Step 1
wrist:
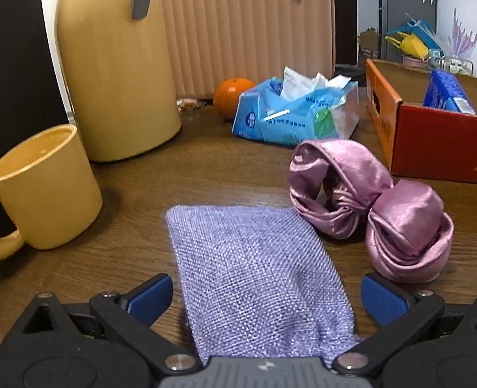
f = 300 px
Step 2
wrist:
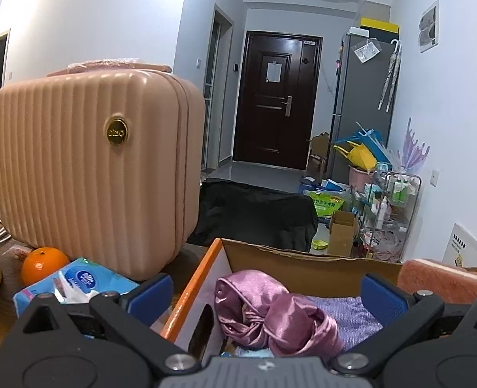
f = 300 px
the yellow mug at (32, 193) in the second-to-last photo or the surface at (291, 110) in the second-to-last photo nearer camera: The yellow mug at (32, 193) in the second-to-last photo.
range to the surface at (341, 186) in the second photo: 262 centimeters.
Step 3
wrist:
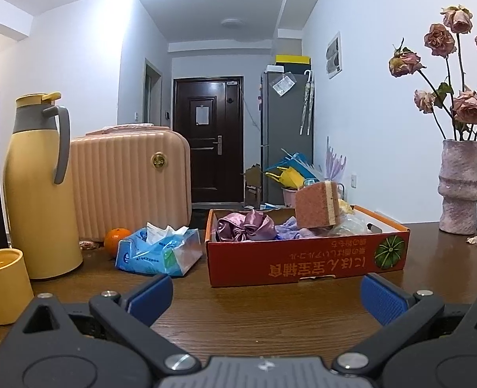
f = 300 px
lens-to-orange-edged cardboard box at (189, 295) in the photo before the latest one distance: 21 centimeters.
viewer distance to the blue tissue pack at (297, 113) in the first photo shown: 29 centimeters.
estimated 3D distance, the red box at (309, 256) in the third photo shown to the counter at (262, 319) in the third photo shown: 13 centimeters.
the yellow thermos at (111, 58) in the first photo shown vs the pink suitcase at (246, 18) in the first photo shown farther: The pink suitcase.
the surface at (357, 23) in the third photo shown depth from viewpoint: 168 centimeters.
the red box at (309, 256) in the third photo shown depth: 42 centimeters.
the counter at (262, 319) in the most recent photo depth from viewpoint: 33 centimeters.
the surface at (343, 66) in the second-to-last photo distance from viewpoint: 248 centimeters.
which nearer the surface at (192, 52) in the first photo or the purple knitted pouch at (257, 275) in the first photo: The purple knitted pouch at (257, 275) in the first photo.
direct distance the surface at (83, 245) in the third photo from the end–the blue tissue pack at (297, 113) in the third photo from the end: 24 centimeters.
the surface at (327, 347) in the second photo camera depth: 18 centimeters.
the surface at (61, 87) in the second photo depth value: 26 centimeters.
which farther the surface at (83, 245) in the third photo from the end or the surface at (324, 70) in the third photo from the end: The surface at (324, 70) in the third photo from the end.
